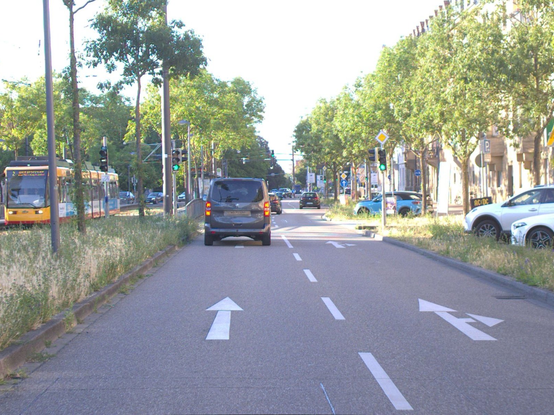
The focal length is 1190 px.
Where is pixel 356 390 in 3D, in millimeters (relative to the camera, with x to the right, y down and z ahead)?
(610, 1395, 9079)

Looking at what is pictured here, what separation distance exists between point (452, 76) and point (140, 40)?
50.5 ft

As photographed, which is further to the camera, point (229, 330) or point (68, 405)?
point (229, 330)

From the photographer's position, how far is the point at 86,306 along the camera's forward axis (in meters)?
14.1

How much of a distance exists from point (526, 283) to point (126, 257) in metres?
6.41

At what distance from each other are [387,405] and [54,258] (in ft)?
29.0

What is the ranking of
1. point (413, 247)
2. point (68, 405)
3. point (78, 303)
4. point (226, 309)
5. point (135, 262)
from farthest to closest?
point (413, 247)
point (135, 262)
point (226, 309)
point (78, 303)
point (68, 405)

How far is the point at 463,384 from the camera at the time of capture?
9.46m

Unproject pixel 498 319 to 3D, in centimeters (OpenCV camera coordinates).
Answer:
(268, 135, 1440)

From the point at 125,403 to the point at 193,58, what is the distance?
28538 mm

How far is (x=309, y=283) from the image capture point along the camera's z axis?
1953cm

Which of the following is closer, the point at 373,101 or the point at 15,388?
the point at 15,388

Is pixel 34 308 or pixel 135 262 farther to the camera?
pixel 135 262

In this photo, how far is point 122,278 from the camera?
1789cm

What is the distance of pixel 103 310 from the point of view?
14.7m

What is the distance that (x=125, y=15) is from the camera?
118ft

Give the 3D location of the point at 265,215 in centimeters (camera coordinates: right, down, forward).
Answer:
(-33, 23, 3193)

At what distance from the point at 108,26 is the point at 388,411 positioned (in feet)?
94.5

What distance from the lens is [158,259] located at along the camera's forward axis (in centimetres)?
2363

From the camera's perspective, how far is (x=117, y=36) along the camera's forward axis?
120ft

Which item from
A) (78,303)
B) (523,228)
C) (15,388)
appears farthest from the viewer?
(523,228)

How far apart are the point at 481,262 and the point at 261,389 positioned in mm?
14582

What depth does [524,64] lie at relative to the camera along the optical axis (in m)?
34.1
